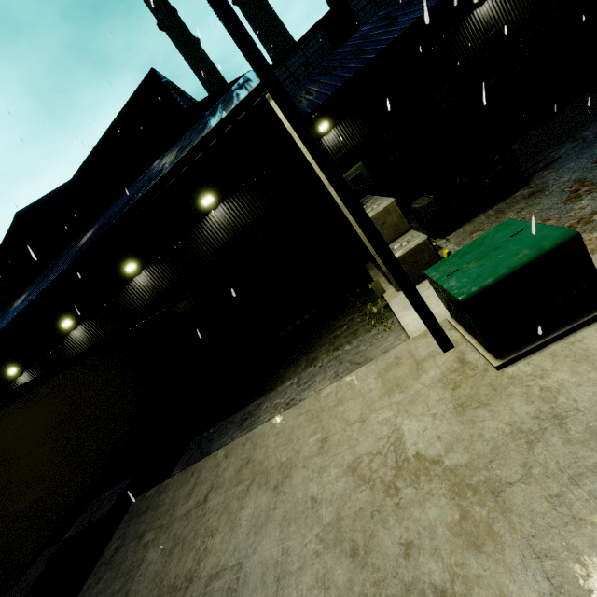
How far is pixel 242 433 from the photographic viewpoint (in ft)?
25.3

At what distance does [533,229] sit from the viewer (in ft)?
8.13

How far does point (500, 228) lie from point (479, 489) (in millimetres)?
3344

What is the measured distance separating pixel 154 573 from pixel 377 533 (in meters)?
3.97

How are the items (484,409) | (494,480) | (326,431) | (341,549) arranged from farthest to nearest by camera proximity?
(326,431) > (484,409) > (341,549) > (494,480)

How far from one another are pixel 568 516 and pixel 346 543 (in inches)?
80.0

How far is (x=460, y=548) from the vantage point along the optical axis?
254 centimetres

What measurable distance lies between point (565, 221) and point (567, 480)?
502cm

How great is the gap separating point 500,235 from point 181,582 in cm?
654

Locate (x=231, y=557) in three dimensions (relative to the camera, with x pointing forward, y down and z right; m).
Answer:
(3.99, 3.46, -0.89)

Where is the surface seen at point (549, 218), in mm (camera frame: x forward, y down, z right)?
(5898, -1576, 4968)

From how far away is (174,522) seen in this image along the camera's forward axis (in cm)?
542

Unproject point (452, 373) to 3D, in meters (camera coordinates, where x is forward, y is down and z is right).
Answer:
(4.12, 1.04, 2.13)

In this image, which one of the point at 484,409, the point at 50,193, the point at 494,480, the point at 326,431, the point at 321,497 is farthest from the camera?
the point at 50,193

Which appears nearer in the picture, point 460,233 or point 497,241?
point 497,241

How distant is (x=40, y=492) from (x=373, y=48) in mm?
16829

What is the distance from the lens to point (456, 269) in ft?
13.3

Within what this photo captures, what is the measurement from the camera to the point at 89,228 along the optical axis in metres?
13.2

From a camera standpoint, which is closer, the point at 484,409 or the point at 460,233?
the point at 484,409

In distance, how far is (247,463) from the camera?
5477 millimetres

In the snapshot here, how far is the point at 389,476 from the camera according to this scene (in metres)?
3.49

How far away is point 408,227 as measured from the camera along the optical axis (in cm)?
785

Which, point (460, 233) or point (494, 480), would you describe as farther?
point (460, 233)
